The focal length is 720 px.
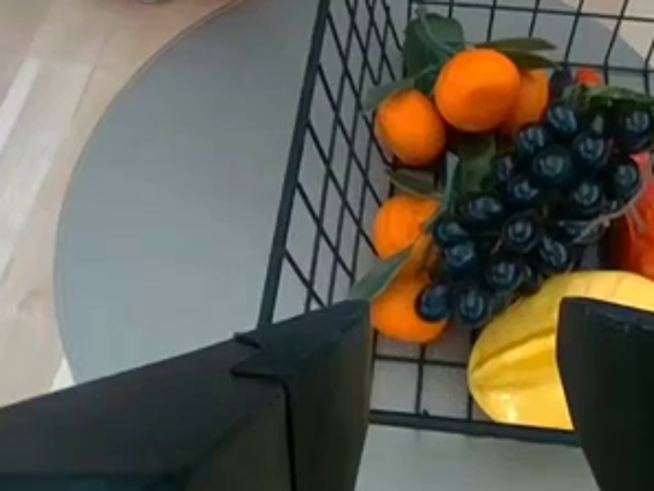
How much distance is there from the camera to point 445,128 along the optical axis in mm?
395

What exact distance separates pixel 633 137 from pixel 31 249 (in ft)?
1.105

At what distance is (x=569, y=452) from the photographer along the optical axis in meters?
0.348

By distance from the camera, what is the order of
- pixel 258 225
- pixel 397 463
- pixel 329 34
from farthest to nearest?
pixel 329 34 > pixel 258 225 > pixel 397 463

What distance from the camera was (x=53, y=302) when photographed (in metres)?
0.416

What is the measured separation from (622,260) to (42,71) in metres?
0.390

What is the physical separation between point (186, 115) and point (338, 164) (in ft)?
0.348

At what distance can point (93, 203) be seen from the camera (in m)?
0.441

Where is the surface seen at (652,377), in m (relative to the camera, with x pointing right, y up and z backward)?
(0.037, -0.015, -0.078)

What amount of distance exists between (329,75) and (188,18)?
4.61 inches

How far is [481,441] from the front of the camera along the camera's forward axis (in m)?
0.356

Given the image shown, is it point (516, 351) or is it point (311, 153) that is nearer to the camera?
point (516, 351)

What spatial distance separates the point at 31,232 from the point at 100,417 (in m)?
0.415

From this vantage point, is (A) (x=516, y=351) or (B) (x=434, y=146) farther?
(B) (x=434, y=146)

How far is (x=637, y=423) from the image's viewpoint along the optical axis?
82 millimetres

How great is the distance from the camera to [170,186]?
1.450 ft

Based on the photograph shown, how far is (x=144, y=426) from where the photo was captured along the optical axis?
0.051m

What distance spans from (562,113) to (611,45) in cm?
17.1

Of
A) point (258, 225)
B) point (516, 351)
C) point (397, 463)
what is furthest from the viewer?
point (258, 225)

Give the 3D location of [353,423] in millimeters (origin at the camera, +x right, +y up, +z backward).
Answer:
(4, -23, -92)

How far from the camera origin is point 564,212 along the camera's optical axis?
31.4cm

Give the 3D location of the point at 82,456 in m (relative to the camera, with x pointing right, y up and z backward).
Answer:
(-0.014, -0.012, -0.044)

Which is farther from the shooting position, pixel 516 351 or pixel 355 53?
pixel 355 53
